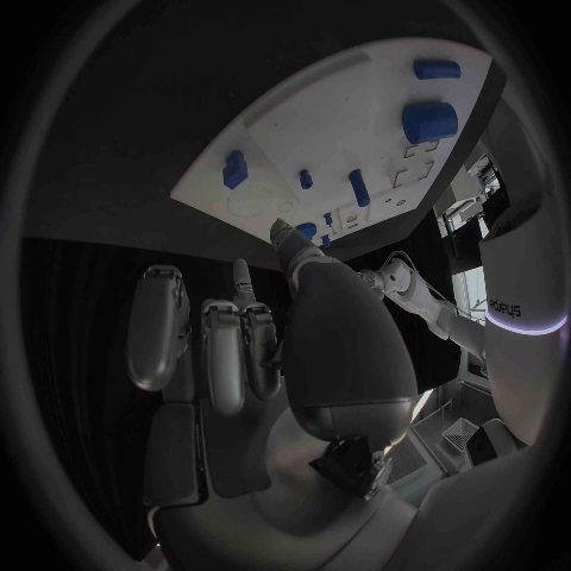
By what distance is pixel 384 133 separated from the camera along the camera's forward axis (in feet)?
0.436

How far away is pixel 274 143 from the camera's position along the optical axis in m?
0.120

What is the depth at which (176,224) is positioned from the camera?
0.207 m

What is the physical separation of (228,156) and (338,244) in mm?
450

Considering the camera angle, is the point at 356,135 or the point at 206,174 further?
the point at 206,174

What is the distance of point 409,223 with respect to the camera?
1.490 ft

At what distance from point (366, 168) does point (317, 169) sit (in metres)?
0.072

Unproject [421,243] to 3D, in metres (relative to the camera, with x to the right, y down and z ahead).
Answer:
(1.340, -0.321, 1.166)

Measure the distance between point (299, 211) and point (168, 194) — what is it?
203 mm

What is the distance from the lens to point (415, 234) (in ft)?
3.910

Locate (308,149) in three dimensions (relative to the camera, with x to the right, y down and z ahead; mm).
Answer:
(26, -106, 133)

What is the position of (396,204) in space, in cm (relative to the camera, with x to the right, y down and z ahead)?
(25.3, -14.3, 28.2)

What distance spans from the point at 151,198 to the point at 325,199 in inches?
9.31

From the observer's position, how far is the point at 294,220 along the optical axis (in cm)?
28.9

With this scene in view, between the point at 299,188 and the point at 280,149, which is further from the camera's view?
the point at 299,188

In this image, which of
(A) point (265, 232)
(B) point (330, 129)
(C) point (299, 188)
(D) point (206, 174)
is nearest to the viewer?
(B) point (330, 129)

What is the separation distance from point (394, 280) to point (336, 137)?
1.395 ft

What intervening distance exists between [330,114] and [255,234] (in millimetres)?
226

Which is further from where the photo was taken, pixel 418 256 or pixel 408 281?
pixel 418 256

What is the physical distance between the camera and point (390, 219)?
0.394 metres

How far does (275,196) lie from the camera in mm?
214

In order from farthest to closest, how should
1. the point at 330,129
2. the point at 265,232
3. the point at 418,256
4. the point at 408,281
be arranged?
the point at 418,256 > the point at 408,281 > the point at 265,232 > the point at 330,129

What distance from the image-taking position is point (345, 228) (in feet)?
1.201
